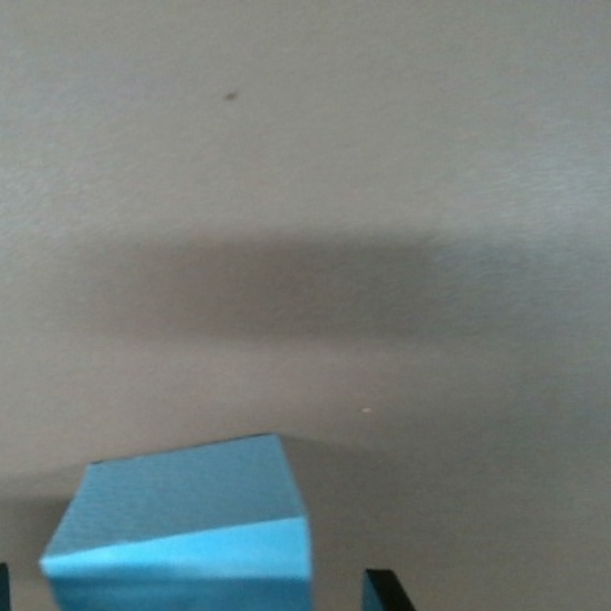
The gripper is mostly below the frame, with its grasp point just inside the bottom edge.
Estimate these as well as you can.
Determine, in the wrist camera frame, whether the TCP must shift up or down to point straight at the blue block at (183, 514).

Up.

